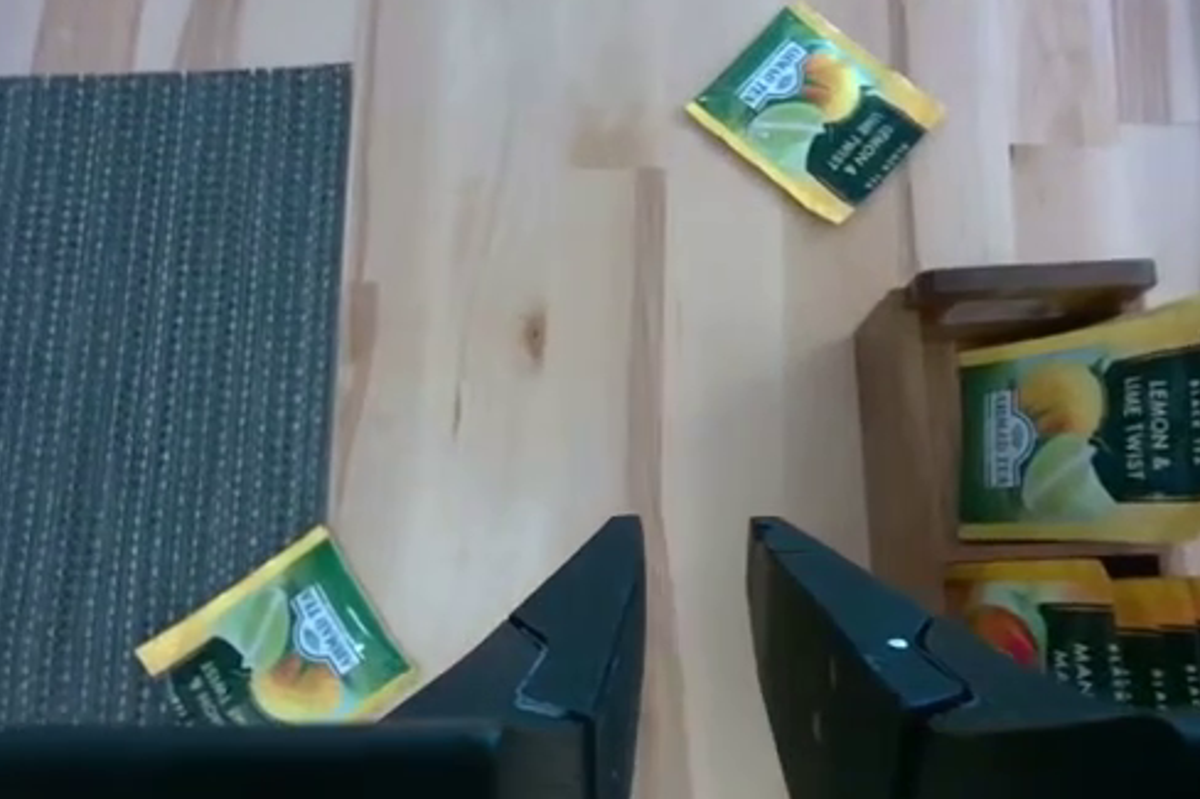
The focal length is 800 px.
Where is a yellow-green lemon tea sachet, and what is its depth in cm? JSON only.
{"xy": [812, 109], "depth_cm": 30.6}
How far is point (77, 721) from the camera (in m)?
0.279
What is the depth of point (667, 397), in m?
0.294
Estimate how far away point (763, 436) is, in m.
0.290
